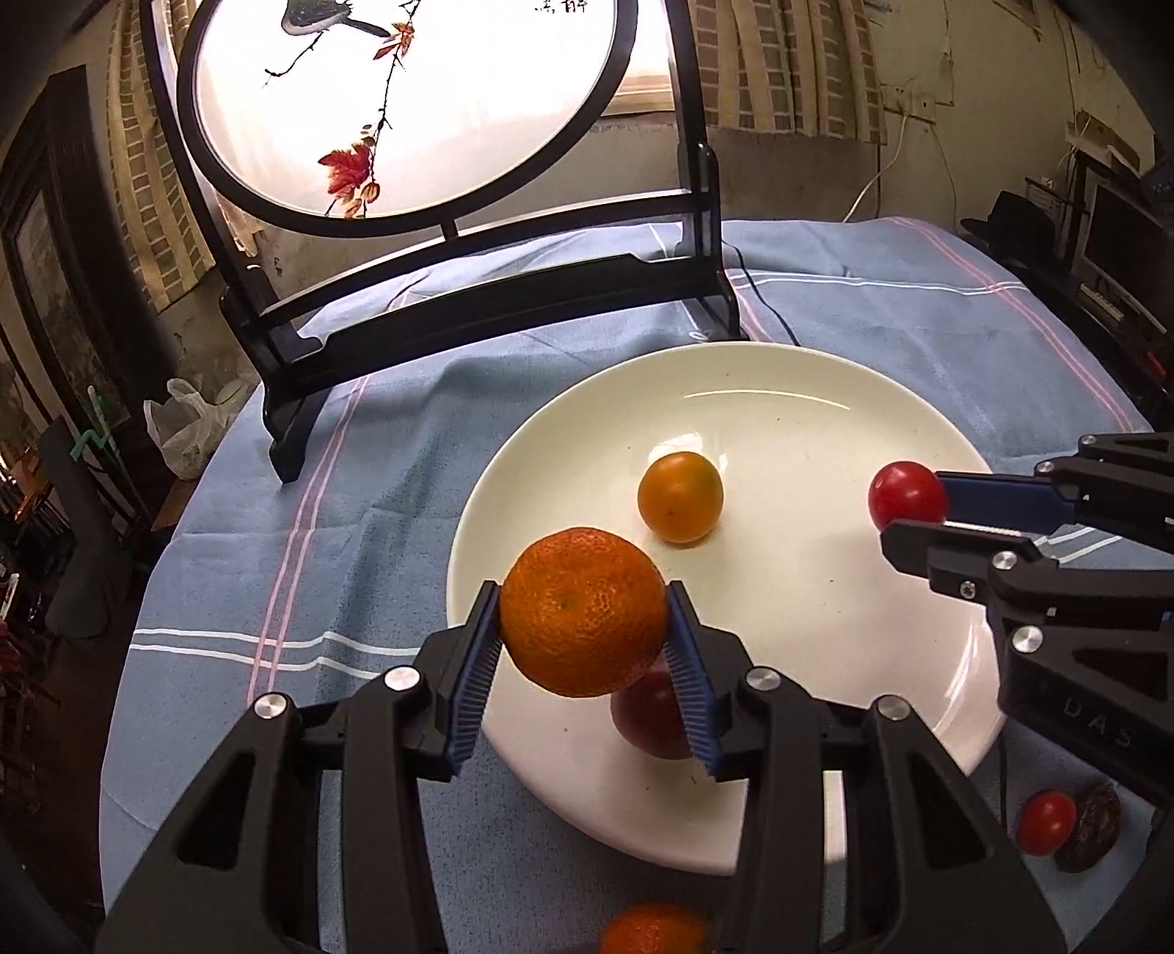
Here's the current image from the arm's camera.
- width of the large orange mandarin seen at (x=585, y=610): 4.1 centimeters.
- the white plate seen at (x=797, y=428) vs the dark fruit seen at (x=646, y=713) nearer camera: The dark fruit.
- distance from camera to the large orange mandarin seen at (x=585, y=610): 9.9 centimeters.
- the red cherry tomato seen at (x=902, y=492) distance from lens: 11.4 centimeters.
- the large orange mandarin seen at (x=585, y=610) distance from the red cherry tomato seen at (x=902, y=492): 10.3 centimeters.
